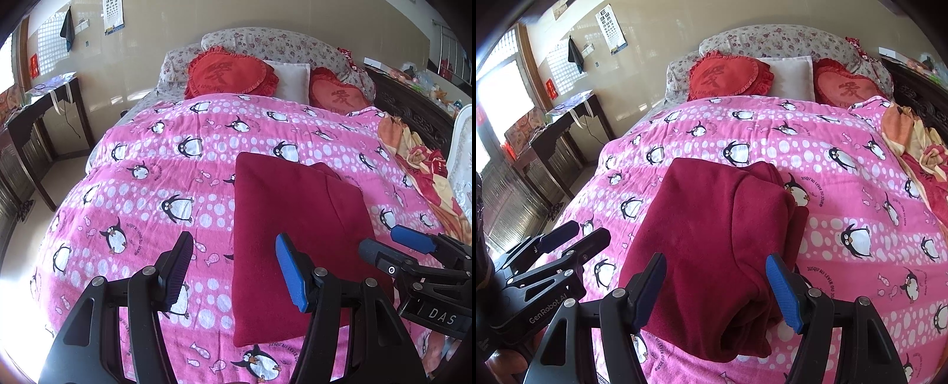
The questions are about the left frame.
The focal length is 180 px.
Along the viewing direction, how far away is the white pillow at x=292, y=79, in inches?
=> Its depth is about 27.9 in.
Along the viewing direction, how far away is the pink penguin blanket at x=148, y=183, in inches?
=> Its depth is about 11.4 in.
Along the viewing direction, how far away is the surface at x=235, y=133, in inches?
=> Its depth is about 13.9 in.
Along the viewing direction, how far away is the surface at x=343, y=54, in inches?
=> Its depth is about 28.7 in.
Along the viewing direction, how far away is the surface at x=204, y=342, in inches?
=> Its depth is about 5.9 in.
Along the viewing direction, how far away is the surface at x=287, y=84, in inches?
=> Its depth is about 27.7 in.
